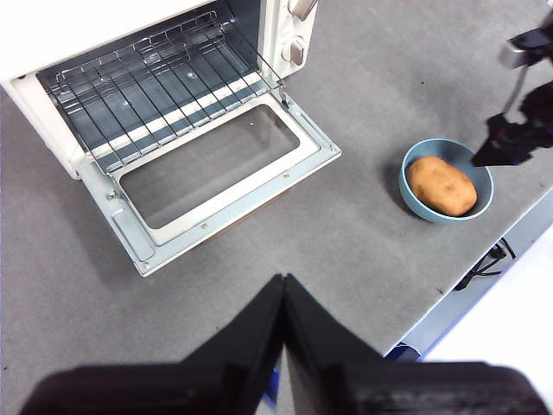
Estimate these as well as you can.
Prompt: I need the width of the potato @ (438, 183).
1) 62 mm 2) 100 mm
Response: 1)

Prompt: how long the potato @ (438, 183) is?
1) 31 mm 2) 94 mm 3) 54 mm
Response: 2)

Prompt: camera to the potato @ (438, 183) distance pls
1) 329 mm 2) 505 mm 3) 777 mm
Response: 2)

